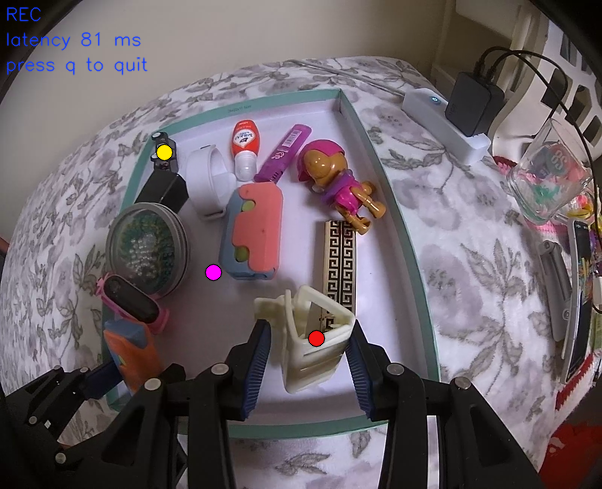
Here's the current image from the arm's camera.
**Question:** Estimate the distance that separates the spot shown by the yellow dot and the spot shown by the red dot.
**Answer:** Looks like 22.4 centimetres.

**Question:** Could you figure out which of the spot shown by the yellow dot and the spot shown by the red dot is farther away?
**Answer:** The spot shown by the yellow dot sits farther back.

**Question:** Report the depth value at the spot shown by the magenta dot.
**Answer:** About 16.4 centimetres from the camera.

